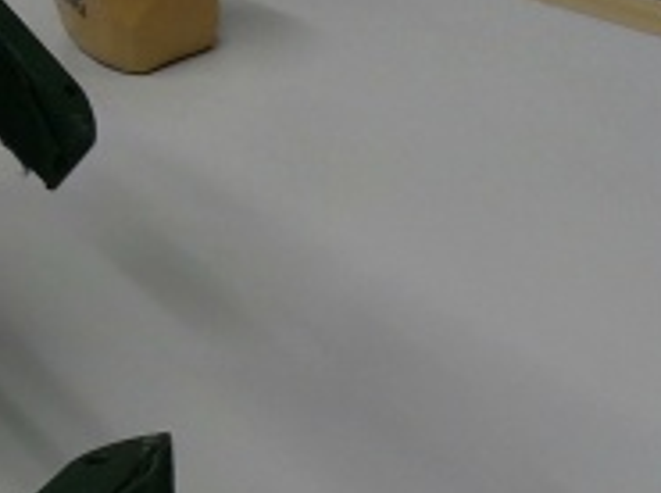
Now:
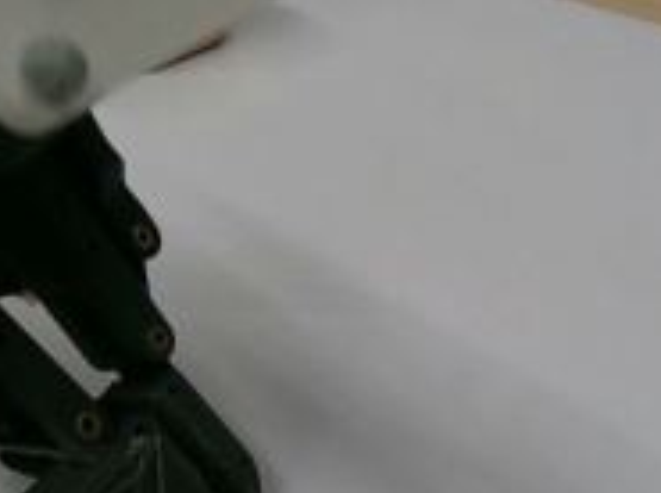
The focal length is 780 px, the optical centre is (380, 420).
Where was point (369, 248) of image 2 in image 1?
[360, 250]
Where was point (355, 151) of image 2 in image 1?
[346, 154]
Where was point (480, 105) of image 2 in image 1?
[470, 109]
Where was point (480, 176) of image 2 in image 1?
[470, 180]
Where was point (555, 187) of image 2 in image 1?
[543, 191]
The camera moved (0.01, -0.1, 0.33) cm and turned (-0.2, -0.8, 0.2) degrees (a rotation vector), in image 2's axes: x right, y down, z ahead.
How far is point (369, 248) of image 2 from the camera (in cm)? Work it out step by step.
Match in image 1: (360, 250)
Lens distortion: small
Without the rotation = (360, 250) rotated by (0.2, 0.8, -0.2) degrees = (370, 247)
Disparity in x = 370 - 369 = 1 px, too small to triangulate
Depth by eye ≈ 27.5 cm
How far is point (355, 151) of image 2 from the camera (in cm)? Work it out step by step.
Match in image 1: (346, 154)
Lens distortion: small
Without the rotation = (346, 154) rotated by (0.2, 0.8, -0.2) degrees = (356, 151)
Disparity in x = 356 - 355 = 1 px, too small to triangulate
Depth by eye ≈ 31.9 cm
